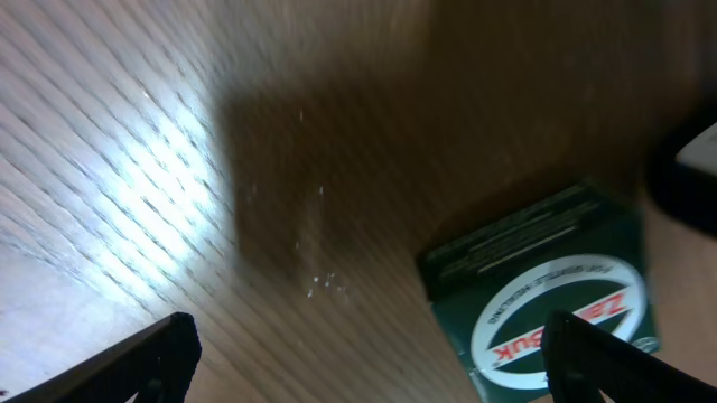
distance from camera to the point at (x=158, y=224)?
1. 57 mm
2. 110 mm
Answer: 2.
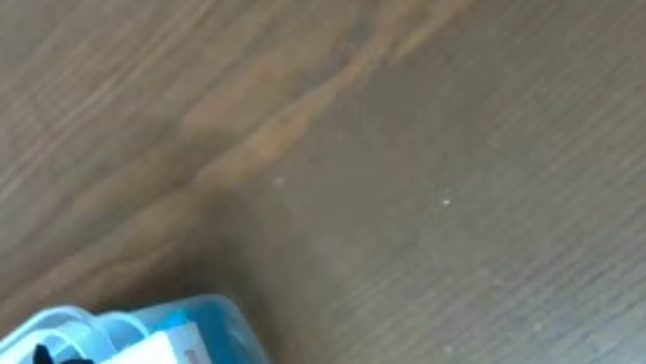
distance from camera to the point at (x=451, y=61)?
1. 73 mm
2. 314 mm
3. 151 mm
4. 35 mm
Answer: 2.
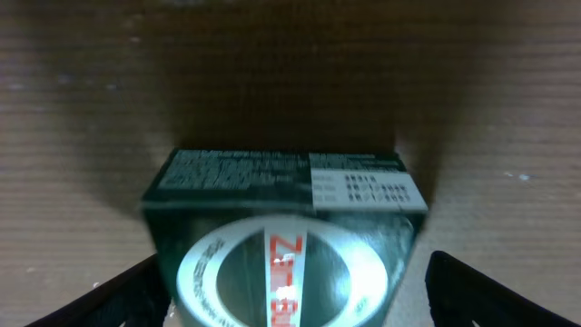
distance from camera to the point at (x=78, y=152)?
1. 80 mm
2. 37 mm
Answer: 1.
